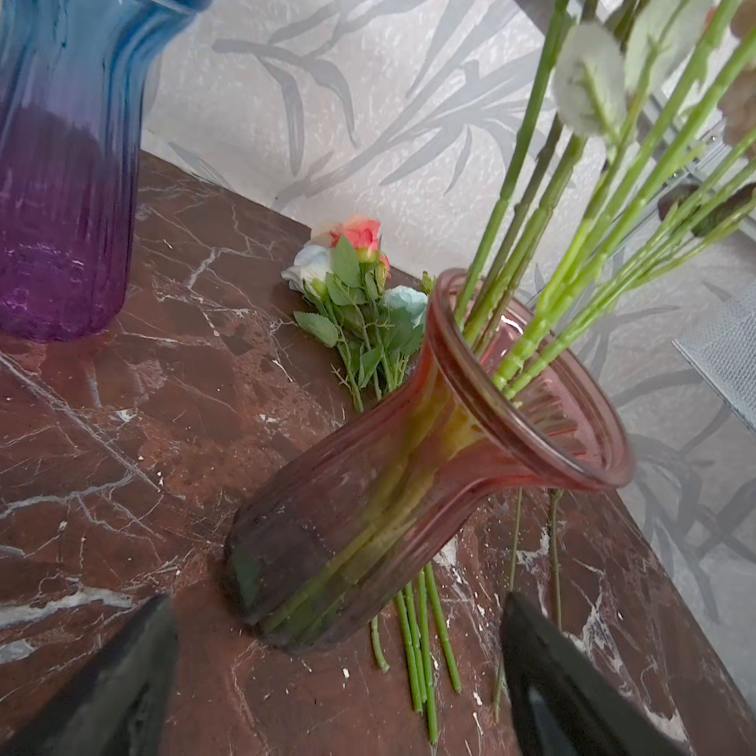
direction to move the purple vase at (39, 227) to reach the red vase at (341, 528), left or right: right
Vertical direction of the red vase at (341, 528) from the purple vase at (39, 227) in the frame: down
